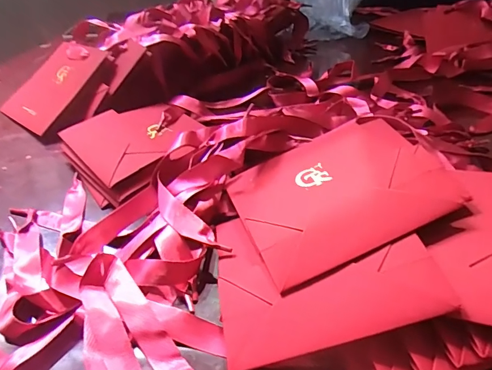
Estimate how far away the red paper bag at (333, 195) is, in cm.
32.2
